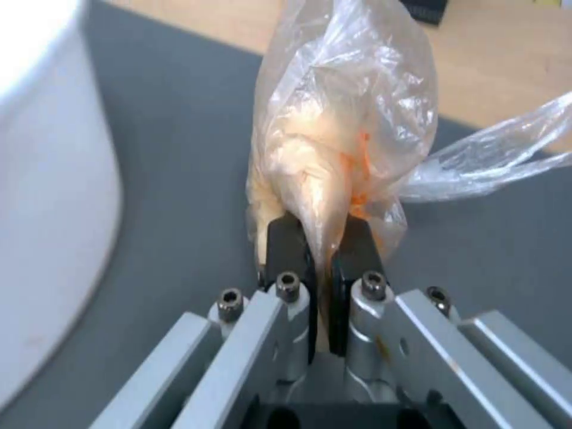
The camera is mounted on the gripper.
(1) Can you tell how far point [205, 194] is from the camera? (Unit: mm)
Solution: About 187 mm
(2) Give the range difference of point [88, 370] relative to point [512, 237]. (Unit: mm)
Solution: About -31 mm
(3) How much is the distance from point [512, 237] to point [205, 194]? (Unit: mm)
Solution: About 185 mm
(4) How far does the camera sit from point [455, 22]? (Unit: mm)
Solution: About 312 mm
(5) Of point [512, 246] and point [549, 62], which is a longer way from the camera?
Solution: Point [549, 62]
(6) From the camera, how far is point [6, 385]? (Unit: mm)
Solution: About 123 mm
